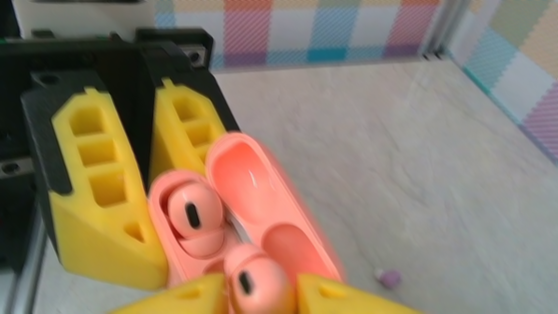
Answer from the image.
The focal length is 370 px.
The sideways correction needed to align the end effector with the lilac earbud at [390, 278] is 143 mm right.
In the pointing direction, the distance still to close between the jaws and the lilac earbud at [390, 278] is 225 mm.
